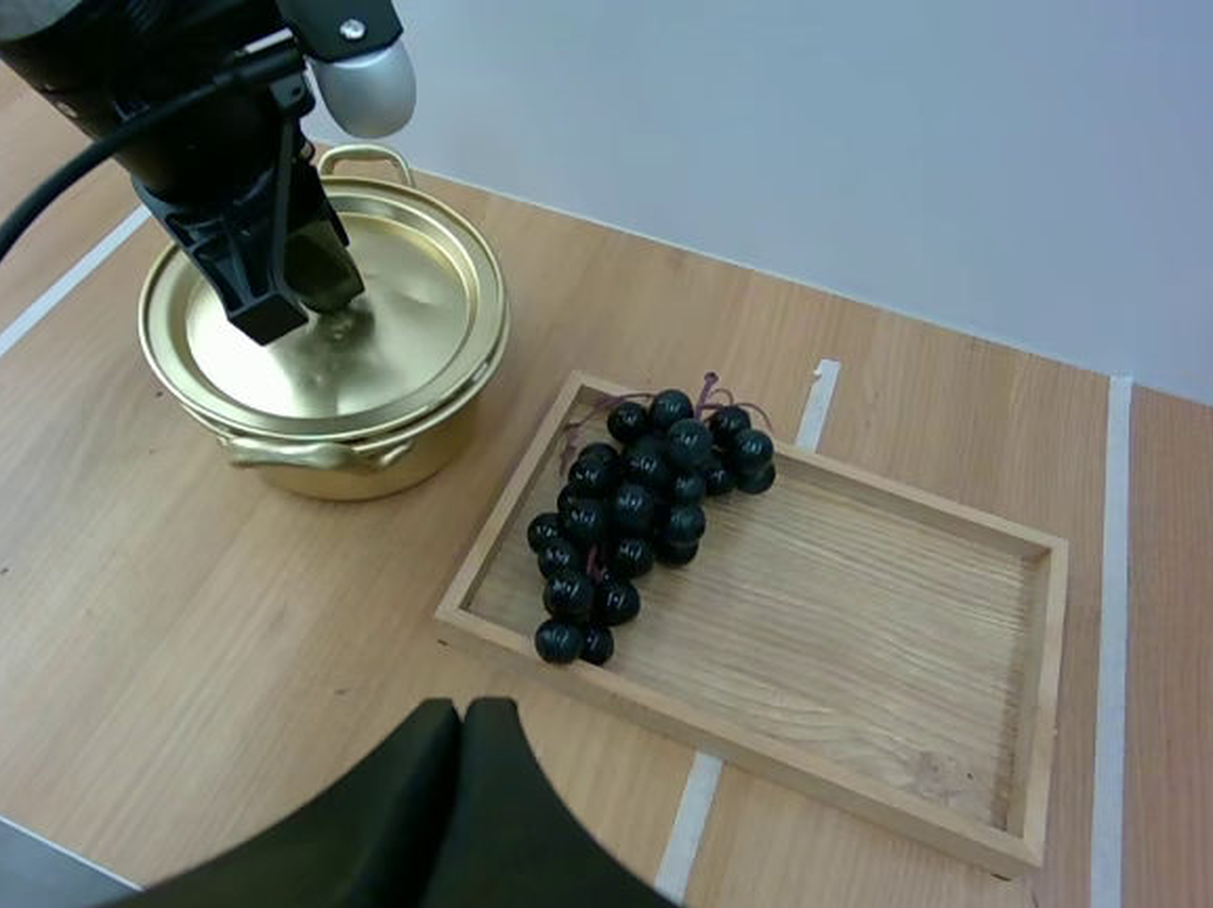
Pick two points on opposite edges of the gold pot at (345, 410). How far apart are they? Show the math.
Real size ~ 16.5 cm
Opposite edges: (200, 422), (488, 247)
Size in the image = sqrt((488 - 200)**2 + (422 - 247)**2) = 337 px
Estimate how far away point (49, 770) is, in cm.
34.1
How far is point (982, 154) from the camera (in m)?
0.413
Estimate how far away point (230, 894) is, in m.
0.059
